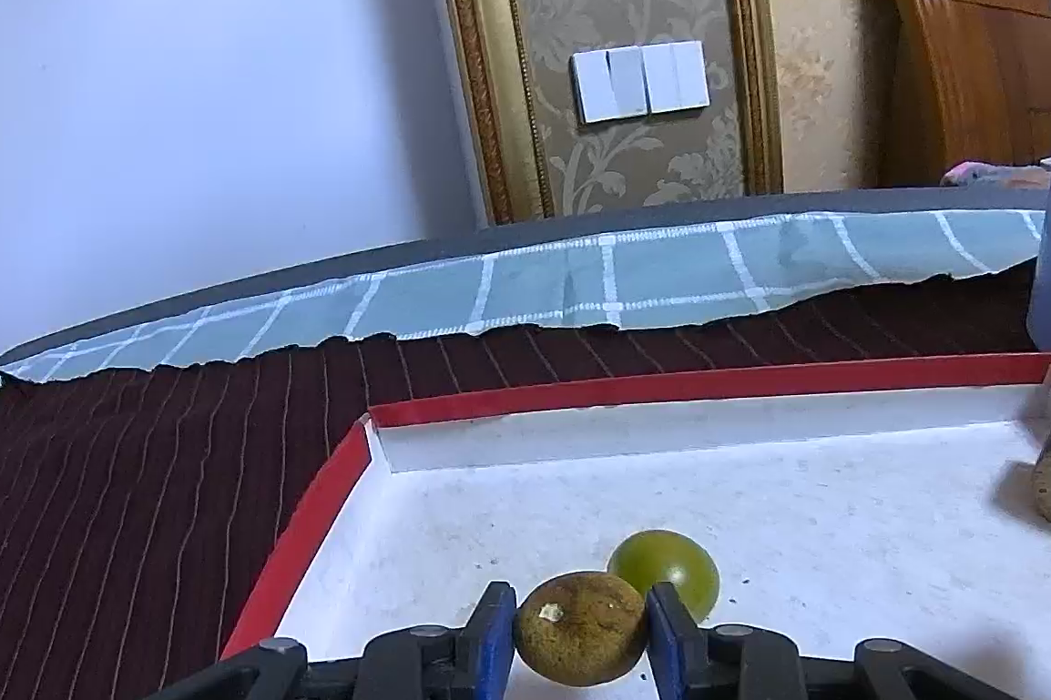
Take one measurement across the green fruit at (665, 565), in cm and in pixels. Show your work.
Actual size ≈ 3.3 cm
Endpoints: (622, 543), (717, 592)
Size in pixels = √((717 − 622)² + (592 − 543)²) = 107 px
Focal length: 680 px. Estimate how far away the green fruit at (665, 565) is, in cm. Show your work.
Depth = focal length × actual size / size in pixels = 680 × 3.3 / 107 = 21.0 cm
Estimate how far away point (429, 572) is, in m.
0.24
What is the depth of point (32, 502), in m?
0.32
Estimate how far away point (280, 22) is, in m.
0.67
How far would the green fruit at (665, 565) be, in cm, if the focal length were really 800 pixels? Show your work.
Depth = focal length × actual size / size in pixels = 800 × 3.3 / 107 = 24.7 cm
